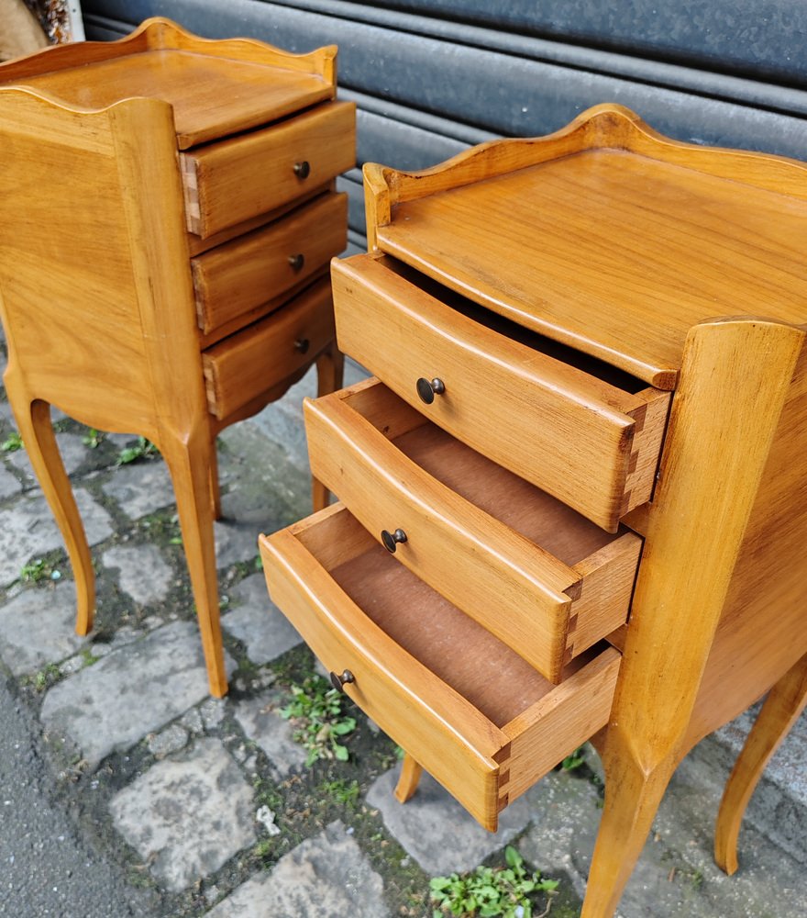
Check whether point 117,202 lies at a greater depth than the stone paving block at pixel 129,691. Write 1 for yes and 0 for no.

0

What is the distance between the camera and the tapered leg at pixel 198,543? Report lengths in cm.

About 120.5 centimeters.

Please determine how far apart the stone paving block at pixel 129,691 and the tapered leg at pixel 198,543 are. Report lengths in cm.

About 21.5 centimeters.

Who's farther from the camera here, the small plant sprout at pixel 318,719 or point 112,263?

The small plant sprout at pixel 318,719.

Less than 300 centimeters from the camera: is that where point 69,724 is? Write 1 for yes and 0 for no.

1

